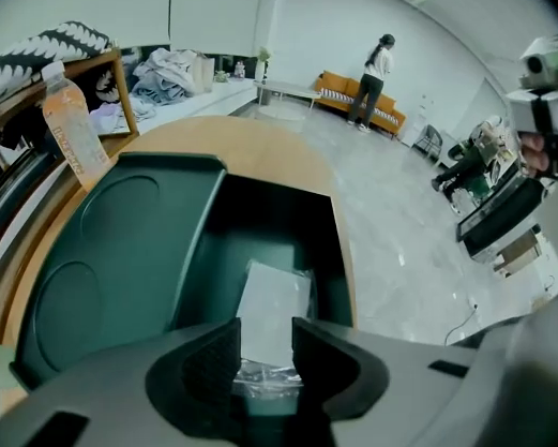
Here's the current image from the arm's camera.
Taking depth into account, point <214, 158> and point <250, 169> are 0.140 m apart.
Point <254, 134> has a depth from the camera of 0.397 m.
A string stretched from point <419, 262> to point <267, 103> would measure 2.655 m.
In this image, the depth of point <250, 169> is roughly 0.295 m.
In camera coordinates, point <243, 109> has a depth of 1.827 m.
Seen from the camera, point <419, 262> lies at a depth of 0.874 m.
Point <267, 103> has a depth from the camera of 2.165 m.
